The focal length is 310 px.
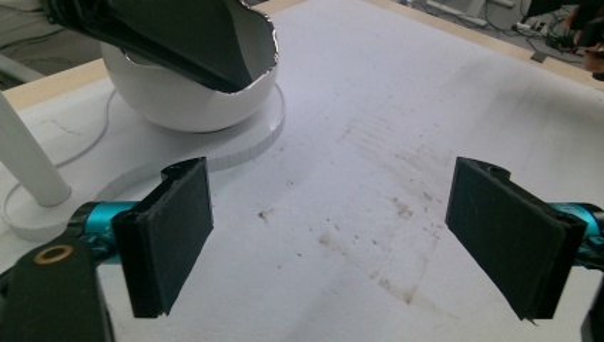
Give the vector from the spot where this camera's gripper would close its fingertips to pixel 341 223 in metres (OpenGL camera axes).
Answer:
(0.021, -0.033, -0.128)

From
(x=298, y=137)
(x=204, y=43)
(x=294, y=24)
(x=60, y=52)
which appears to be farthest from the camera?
(x=60, y=52)

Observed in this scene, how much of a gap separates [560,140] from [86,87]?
0.527m

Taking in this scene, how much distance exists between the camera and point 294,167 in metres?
0.275

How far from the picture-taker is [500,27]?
2.353 metres

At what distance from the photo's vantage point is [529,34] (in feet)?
7.562

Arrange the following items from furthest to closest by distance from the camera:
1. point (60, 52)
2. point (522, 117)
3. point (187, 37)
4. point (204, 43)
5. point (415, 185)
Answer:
point (60, 52)
point (522, 117)
point (415, 185)
point (204, 43)
point (187, 37)

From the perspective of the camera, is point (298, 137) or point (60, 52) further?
point (60, 52)

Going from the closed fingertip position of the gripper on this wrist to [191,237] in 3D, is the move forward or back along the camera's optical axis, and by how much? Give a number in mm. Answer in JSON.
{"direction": "back", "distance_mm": 26}

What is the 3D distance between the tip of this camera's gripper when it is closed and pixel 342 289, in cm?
11.8

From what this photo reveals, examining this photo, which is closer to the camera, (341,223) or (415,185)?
(341,223)

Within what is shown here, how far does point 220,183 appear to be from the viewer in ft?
0.830

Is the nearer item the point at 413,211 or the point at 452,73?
the point at 413,211

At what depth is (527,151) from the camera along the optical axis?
33.4 cm

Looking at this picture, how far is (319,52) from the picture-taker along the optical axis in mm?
429

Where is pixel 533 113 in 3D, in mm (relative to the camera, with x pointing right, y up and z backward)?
(293, 73, -388)

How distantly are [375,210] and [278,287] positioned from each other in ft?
0.333

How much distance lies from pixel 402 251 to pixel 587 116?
0.367 metres

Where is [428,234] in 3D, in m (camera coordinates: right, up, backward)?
(0.100, -0.050, -0.244)

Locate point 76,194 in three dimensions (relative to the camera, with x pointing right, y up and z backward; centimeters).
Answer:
(-16.0, -1.7, -21.6)

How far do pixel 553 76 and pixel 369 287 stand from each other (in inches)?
18.94

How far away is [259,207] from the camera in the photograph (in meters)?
0.242

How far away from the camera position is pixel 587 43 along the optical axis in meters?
0.367

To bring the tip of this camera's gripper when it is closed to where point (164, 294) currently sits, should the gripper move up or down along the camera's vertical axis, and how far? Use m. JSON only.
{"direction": "down", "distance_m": 0.021}

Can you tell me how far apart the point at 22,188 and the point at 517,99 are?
1.746 ft

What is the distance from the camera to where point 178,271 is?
0.260 feet

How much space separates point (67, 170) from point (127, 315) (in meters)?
0.123
